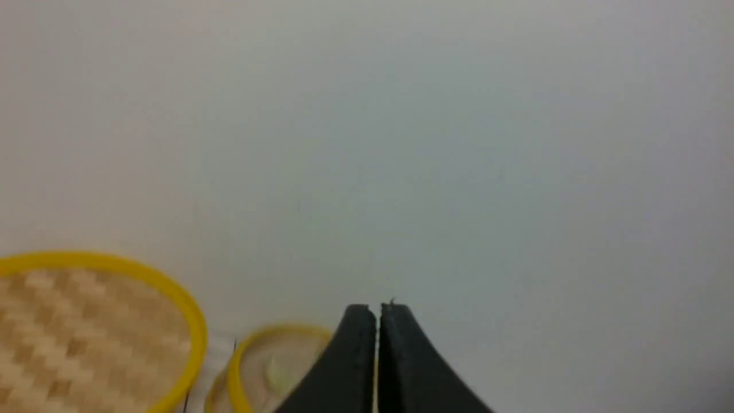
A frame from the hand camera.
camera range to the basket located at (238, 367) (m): 0.55
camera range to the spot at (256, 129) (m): 0.53
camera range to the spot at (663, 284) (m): 0.72
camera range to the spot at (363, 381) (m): 0.08
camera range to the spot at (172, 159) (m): 0.54
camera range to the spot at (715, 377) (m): 0.82
